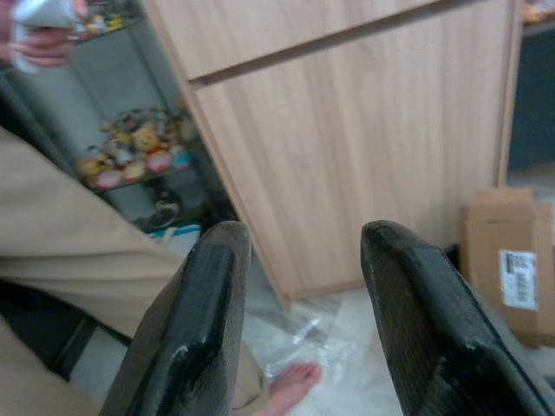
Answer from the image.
Relative to the camera, the spot at pixel [310, 14] sits at a depth of 56.0 cm.
A straight line from the spot at pixel [428, 320] to the spot at pixel [310, 14] would be 59.5 cm long.
distance from the spot at pixel [185, 163] to the spot at pixel [495, 181] is roughly 78.9 cm
The depth of the spot at pixel [428, 320] is 6.1 cm.
The estimated distance from the spot at pixel [372, 191] to the spot at pixel [408, 53] is 28.4 cm.
The photo places the spot at pixel [372, 191] at a depth of 76.5 cm.
Given the spot at pixel [185, 163] and the spot at pixel [495, 181], the farther one from the lens is the spot at pixel [185, 163].
